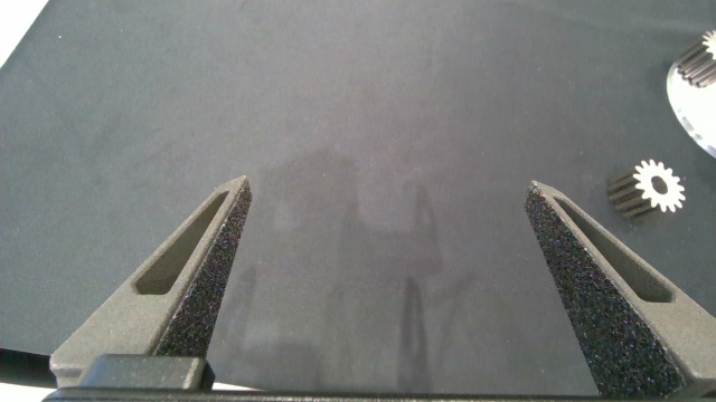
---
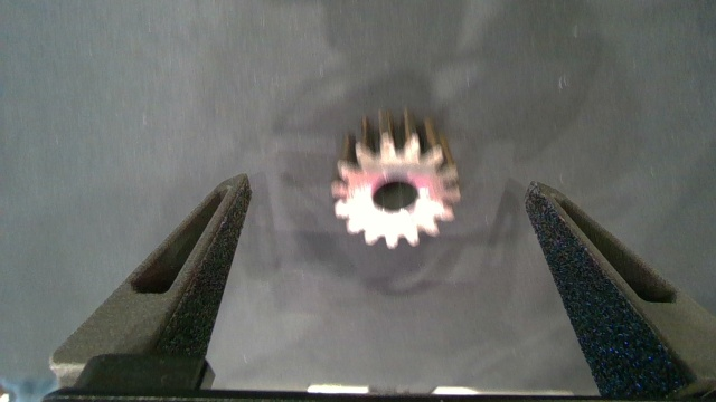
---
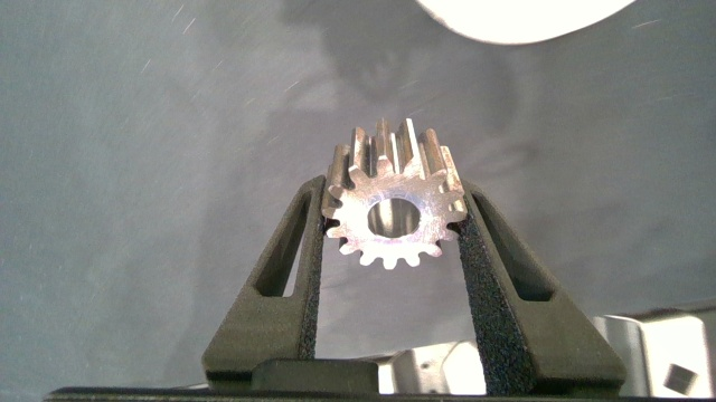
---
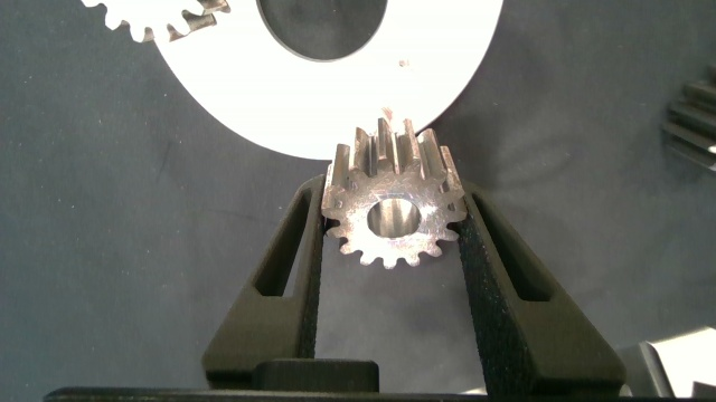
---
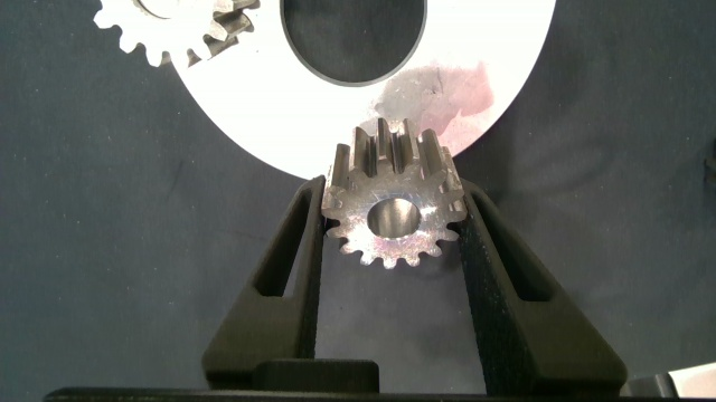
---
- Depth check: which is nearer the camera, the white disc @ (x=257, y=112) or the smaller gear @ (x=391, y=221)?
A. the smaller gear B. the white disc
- A
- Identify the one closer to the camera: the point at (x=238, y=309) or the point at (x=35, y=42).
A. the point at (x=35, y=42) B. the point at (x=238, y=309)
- B
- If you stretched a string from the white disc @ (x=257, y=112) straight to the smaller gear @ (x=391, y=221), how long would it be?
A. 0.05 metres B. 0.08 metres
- B
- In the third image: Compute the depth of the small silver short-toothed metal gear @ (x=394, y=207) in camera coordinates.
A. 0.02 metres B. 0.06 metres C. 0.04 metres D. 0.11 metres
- D
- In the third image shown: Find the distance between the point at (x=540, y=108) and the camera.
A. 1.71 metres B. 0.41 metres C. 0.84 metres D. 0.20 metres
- D
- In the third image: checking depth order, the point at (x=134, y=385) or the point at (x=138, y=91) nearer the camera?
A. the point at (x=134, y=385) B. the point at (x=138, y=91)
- B
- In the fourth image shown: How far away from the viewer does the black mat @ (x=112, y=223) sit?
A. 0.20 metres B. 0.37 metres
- A
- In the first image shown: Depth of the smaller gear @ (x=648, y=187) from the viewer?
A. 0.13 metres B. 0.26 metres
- B
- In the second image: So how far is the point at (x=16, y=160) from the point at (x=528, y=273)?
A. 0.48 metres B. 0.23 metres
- B
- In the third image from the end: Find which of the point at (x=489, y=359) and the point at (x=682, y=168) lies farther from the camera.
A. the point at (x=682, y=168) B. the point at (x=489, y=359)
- A
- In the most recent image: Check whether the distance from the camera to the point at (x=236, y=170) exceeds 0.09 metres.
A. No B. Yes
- B
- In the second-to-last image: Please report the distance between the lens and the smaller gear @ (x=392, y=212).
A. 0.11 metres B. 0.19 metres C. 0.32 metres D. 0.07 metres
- A
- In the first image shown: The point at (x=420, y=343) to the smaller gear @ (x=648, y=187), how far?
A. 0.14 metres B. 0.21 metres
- B
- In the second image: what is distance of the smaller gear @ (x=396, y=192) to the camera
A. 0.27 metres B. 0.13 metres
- B
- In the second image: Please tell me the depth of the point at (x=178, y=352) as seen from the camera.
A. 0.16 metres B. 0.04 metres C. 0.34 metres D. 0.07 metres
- D
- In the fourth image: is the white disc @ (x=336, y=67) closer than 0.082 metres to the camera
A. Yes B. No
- B
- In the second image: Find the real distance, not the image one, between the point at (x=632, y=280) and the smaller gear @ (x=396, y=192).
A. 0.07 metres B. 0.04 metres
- A
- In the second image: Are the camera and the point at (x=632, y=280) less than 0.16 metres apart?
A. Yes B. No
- A
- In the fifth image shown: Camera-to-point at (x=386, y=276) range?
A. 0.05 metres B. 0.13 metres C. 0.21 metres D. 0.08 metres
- C
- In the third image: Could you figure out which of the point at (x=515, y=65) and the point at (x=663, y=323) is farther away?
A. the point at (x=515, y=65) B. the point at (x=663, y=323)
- B
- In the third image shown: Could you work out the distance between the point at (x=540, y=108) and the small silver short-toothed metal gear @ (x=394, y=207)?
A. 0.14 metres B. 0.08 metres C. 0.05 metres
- A
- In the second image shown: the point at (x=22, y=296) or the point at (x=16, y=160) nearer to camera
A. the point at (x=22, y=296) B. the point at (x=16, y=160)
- B
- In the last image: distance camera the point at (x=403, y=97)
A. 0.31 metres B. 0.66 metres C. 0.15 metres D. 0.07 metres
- C
